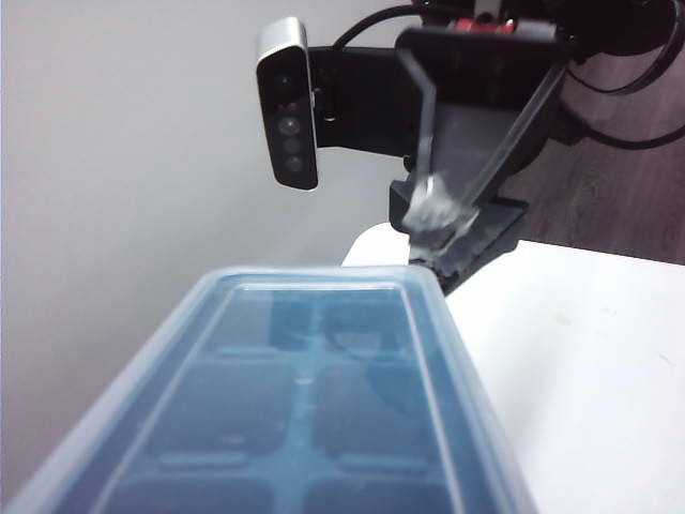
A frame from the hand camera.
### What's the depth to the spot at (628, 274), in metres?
Roughly 0.484 metres from the viewpoint.

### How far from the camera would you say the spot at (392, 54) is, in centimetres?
Close to 20.7 centimetres.

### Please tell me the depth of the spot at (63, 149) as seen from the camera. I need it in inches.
The camera is 21.9 inches from the spot at (63, 149).

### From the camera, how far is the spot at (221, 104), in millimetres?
Looks like 729 millimetres.

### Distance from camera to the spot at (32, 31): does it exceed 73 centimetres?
no

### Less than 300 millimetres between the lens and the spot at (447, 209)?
yes

